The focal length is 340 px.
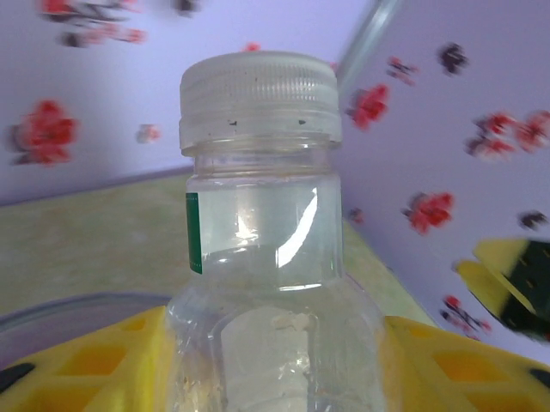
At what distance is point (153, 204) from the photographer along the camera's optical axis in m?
0.621

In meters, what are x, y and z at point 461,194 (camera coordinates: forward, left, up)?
(0.689, -0.384, 0.023)

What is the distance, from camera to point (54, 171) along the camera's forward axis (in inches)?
21.02

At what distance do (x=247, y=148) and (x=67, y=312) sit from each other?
47.1 centimetres

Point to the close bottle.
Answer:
(284, 249)

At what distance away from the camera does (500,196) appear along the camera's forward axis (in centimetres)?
64.0

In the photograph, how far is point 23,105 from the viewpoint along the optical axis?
435mm

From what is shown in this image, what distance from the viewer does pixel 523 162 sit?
602 millimetres

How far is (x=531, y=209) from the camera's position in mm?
610

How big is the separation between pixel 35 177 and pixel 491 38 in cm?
80.2

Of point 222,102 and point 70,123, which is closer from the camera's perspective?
point 222,102

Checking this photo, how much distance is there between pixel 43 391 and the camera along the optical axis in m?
0.058

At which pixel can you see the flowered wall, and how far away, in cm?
(78, 129), 50.8 cm

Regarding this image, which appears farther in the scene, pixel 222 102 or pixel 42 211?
pixel 42 211

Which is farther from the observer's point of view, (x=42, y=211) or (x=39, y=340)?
(x=42, y=211)

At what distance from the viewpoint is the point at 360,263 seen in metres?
0.745

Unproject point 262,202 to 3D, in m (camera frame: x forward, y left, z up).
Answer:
(0.092, 0.003, 0.001)

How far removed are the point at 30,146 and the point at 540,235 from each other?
0.857m

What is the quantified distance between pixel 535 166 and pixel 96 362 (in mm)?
729
